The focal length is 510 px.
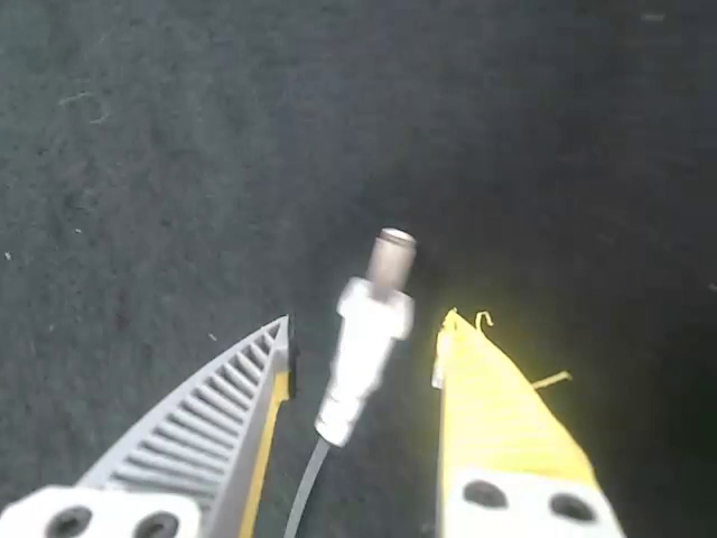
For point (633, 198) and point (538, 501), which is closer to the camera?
point (538, 501)

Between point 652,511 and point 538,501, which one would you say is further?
point 652,511

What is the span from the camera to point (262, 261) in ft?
0.44

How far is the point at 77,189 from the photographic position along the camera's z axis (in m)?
0.14

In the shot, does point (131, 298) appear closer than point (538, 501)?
No

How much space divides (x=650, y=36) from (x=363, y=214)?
79 mm

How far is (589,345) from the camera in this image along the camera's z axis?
128mm

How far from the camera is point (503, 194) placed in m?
0.13

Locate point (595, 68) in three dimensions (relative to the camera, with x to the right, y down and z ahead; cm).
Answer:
(5.9, -4.6, 12.2)

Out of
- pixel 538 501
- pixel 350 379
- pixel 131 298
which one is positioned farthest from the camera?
pixel 131 298

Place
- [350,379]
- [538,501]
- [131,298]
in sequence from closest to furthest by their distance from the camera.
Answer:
1. [538,501]
2. [350,379]
3. [131,298]

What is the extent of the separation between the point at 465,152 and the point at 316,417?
0.259ft

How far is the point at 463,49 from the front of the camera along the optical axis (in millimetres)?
125

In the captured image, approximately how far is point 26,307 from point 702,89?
182 millimetres

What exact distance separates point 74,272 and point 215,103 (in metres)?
0.06

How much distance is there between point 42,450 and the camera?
148 mm

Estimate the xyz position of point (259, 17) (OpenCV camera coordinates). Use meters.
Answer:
(-0.022, -0.062, 0.129)

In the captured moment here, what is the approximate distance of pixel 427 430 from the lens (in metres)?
0.13

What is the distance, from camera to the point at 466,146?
0.415ft

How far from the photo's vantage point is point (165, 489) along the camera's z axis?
3.04 inches

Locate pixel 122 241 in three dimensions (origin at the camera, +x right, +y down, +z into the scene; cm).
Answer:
(-6.1, -0.6, 13.9)

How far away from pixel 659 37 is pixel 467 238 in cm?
6.4

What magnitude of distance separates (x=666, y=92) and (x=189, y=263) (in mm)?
125
